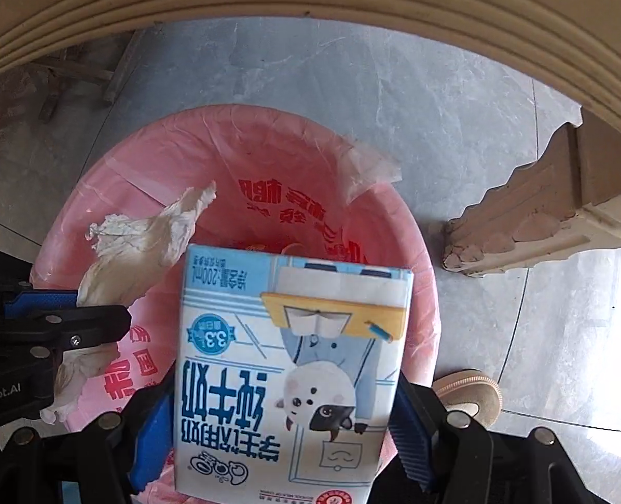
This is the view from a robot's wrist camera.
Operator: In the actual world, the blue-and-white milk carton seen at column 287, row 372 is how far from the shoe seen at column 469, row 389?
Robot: Roughly 35.1 cm.
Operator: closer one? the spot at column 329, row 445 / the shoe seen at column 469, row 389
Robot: The spot at column 329, row 445.
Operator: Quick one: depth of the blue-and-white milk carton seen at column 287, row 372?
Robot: Looks like 7.8 cm.
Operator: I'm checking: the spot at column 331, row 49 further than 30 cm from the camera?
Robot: Yes
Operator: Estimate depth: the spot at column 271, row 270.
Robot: I'd say 8.0 cm.
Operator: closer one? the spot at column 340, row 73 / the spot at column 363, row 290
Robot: Going with the spot at column 363, row 290.
